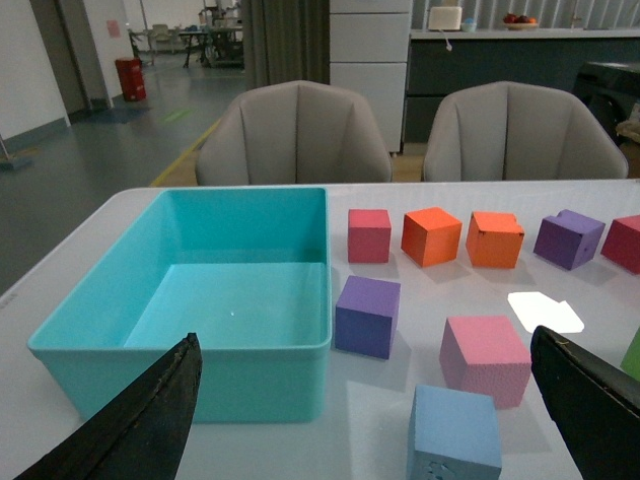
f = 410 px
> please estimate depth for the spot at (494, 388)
35.6cm.
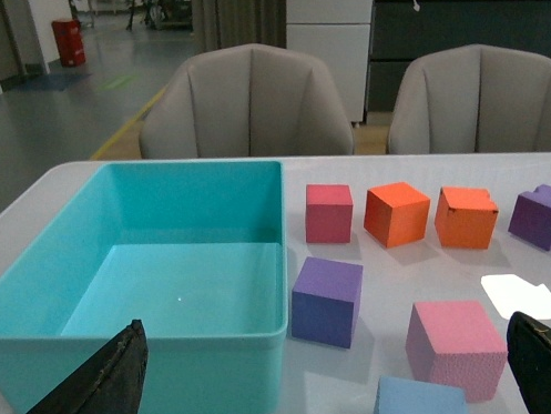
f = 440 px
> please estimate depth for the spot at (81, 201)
51.2cm.
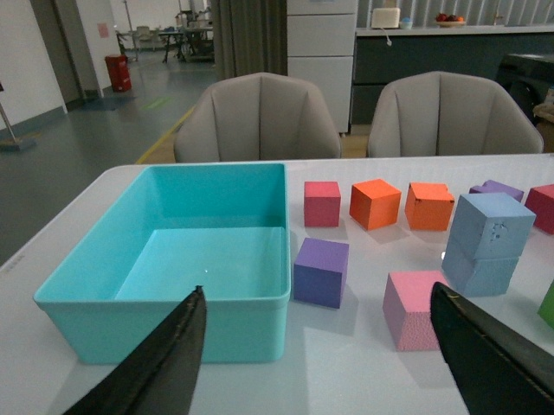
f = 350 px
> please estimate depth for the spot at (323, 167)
82.9cm.
